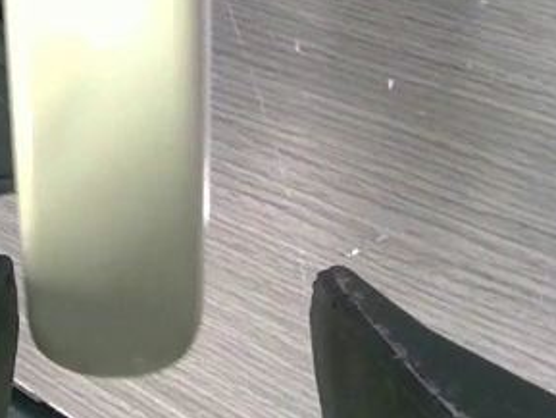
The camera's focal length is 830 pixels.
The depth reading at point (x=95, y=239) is 12.2 cm.
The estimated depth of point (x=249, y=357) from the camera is 30.3 cm.
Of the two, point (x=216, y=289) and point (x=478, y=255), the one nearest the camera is point (x=478, y=255).
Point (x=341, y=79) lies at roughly 27.7 cm from the camera.
